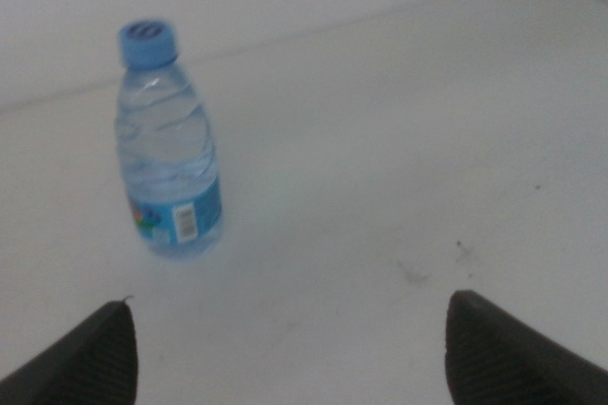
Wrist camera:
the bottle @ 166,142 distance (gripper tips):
22.1 centimetres
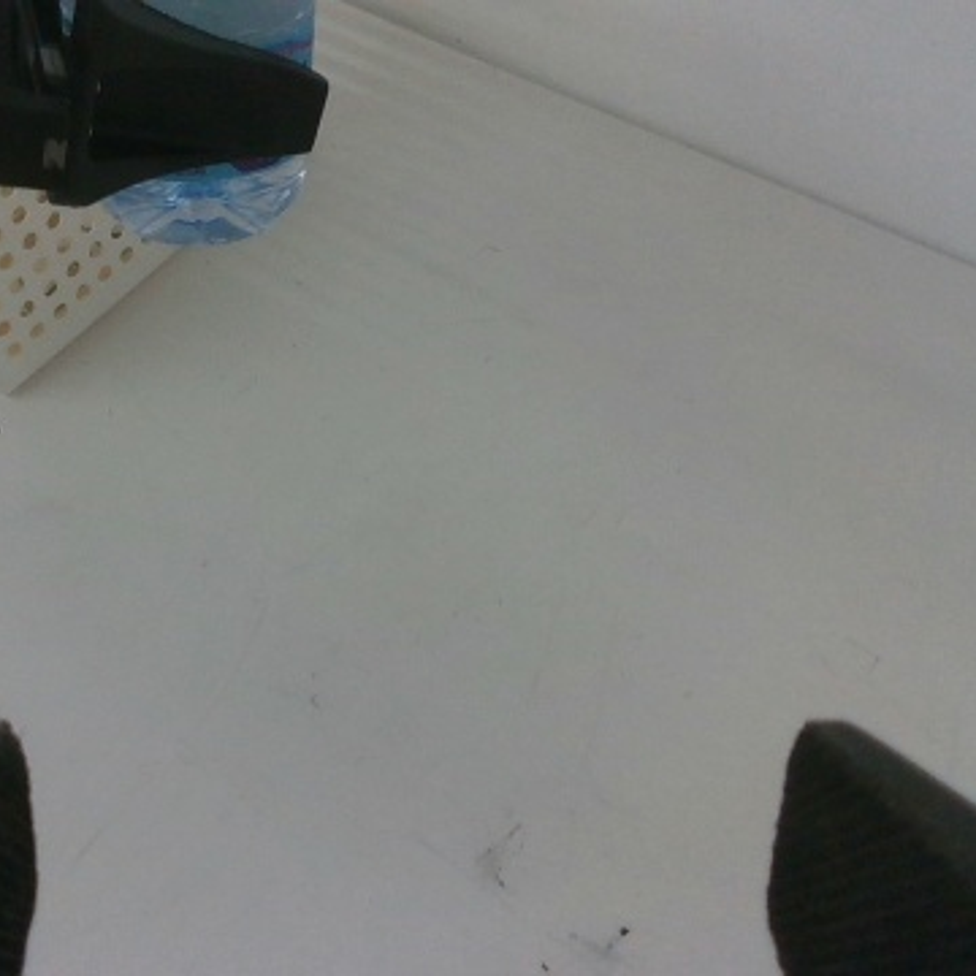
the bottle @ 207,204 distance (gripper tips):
23.0 centimetres
